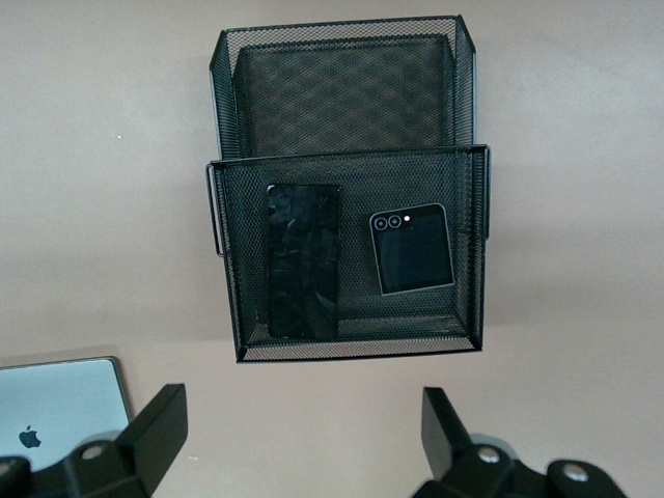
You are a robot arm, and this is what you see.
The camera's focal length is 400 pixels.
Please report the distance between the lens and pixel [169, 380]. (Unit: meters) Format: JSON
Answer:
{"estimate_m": 0.579}
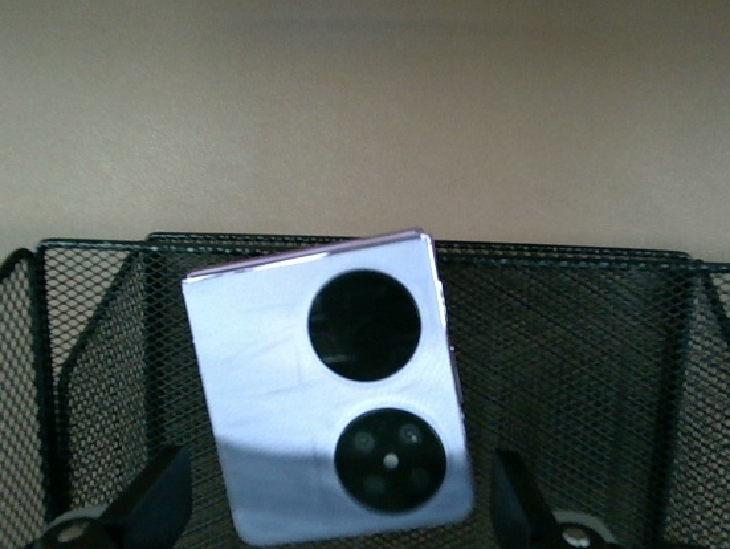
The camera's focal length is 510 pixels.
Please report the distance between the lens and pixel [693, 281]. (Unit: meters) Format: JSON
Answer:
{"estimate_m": 0.212}
